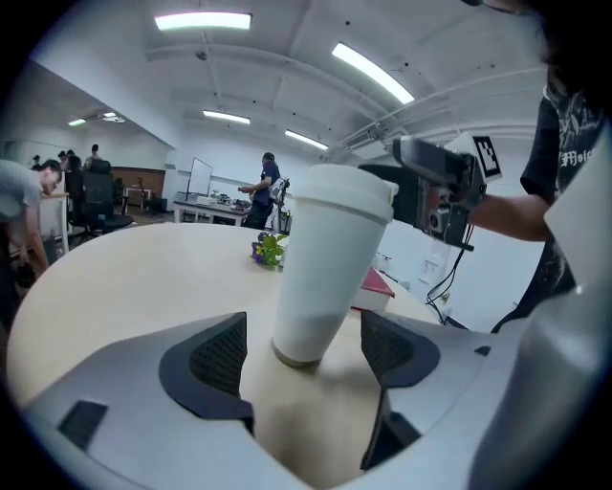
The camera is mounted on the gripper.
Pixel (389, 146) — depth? About 2.96 m
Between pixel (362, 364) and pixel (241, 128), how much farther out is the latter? About 3.70 m
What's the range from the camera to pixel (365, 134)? About 2.76 m
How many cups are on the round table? one
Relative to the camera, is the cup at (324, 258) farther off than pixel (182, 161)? No
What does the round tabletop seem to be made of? light wood or wood laminate
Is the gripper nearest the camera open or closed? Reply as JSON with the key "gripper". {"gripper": "open"}
